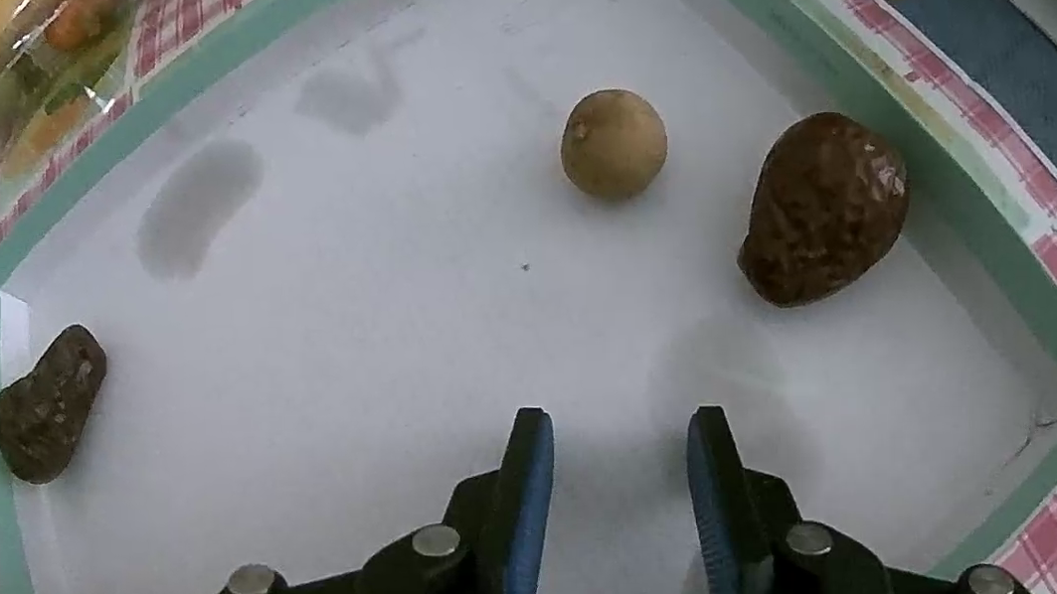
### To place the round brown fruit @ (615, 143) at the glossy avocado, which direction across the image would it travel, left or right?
Right

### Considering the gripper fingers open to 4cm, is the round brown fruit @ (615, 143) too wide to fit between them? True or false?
False

